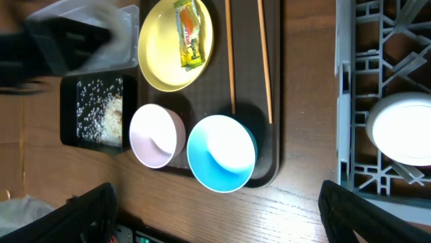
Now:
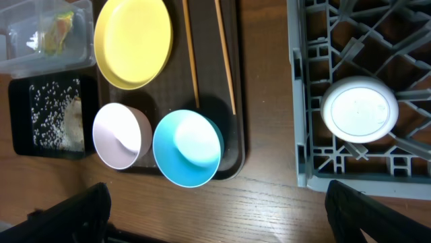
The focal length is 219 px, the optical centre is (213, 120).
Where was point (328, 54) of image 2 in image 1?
[379, 67]
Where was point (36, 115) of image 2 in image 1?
[80, 109]
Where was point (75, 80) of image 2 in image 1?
[117, 79]
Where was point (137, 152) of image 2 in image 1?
[170, 153]
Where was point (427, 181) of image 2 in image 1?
out of view
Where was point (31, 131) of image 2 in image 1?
[75, 123]
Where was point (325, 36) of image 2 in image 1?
[377, 48]
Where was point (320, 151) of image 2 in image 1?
[362, 169]
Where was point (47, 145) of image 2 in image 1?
[88, 138]
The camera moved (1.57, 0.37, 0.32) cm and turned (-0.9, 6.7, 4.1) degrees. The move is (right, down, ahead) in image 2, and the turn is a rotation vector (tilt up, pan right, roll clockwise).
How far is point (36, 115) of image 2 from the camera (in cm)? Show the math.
In image 1: (80, 109)
Lens distortion: small
Without the rotation = (80, 109) rotated by (0.9, -6.7, -4.1) degrees = (41, 116)
Shift in x = 41 - 36 = 5 px, too small to triangulate
Estimated depth: about 56.0 cm
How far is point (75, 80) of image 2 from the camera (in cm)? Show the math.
In image 1: (117, 79)
Lens distortion: small
Without the rotation = (117, 79) rotated by (0.9, -6.7, -4.1) degrees = (81, 81)
Shift in x = 81 - 75 = 6 px, too small to triangulate
Estimated depth: about 49.1 cm
